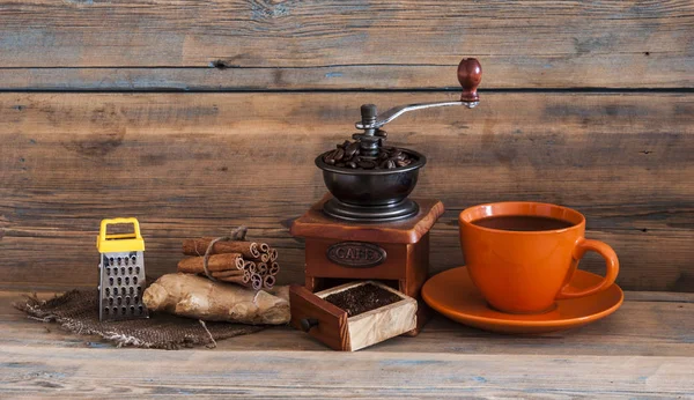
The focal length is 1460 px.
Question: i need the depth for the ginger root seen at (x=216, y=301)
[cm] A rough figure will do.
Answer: 113 cm

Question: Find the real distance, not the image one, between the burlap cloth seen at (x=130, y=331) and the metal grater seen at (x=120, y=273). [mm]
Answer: 51 mm

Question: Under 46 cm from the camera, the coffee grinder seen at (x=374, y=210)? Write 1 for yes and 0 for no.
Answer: 0

